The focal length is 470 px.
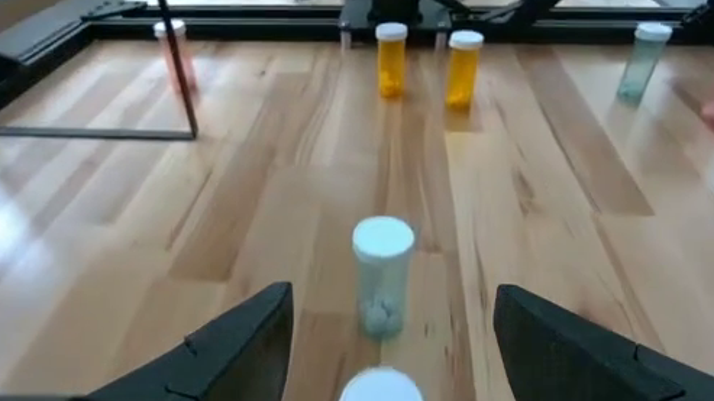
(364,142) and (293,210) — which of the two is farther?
(364,142)

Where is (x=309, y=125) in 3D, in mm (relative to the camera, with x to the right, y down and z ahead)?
(-41, -64, 407)

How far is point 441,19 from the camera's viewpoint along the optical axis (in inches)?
21.01

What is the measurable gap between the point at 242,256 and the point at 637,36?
0.379m

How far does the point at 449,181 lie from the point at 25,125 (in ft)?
1.228

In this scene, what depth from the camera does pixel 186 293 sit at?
26.2 cm

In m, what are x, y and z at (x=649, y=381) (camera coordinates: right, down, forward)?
(0.040, 0.025, 0.062)

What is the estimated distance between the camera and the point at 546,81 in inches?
18.29

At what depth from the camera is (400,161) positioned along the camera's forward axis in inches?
14.17

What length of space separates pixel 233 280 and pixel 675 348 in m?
0.235

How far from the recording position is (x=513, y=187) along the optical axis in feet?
1.089

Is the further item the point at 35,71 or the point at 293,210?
the point at 35,71

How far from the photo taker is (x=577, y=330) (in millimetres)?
80

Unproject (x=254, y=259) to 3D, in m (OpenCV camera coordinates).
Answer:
(-0.062, 0.036, 0.281)

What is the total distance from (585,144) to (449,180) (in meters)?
0.125

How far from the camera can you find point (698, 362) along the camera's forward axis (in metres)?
0.220

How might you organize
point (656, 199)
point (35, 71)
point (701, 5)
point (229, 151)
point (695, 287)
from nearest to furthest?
1. point (695, 287)
2. point (656, 199)
3. point (229, 151)
4. point (35, 71)
5. point (701, 5)

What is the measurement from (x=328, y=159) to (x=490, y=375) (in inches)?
8.04

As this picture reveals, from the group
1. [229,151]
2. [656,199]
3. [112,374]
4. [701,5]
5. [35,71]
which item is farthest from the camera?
[701,5]

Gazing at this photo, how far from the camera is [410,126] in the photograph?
15.80 inches

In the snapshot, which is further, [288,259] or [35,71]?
[35,71]

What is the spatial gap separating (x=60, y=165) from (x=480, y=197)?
320mm

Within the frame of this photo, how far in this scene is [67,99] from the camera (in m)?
0.457
